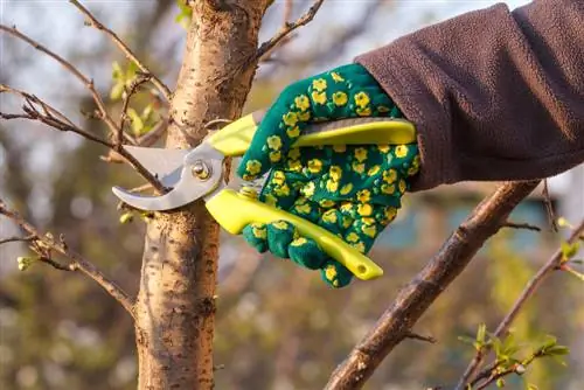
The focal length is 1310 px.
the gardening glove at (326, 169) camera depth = 35 inches.
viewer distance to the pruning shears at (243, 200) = 35 inches.
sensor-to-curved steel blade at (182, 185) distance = 36 inches.
